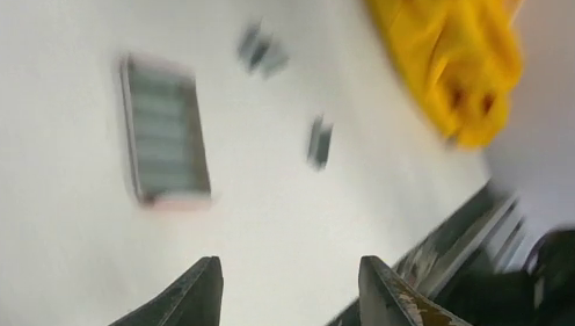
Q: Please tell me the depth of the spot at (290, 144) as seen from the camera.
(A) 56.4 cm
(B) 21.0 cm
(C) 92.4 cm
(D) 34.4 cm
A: D
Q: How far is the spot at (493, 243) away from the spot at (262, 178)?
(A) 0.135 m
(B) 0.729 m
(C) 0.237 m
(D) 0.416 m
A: D
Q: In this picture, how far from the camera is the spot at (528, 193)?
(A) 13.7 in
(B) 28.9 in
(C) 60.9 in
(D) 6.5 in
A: B
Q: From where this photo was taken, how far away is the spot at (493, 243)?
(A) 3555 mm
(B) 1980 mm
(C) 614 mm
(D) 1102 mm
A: C
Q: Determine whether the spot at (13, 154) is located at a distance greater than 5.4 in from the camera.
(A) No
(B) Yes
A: B
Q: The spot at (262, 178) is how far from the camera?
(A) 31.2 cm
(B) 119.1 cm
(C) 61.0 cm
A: A
